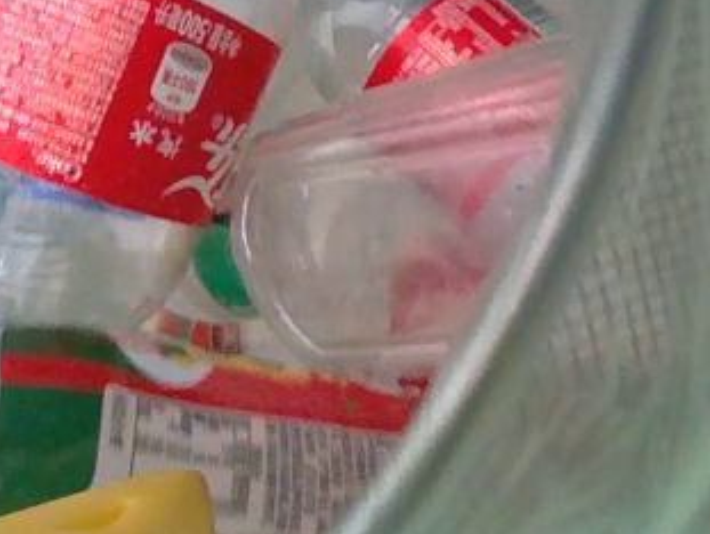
Question: Distance of the spot at pixel [53, 174] from the lens?
Answer: roughly 18.2 cm

Question: What's the z-distance of the spot at pixel [202, 526] from the camera?
Answer: roughly 9.6 cm

Question: camera to the spot at pixel [302, 192] distance pls
Answer: roughly 20.0 cm

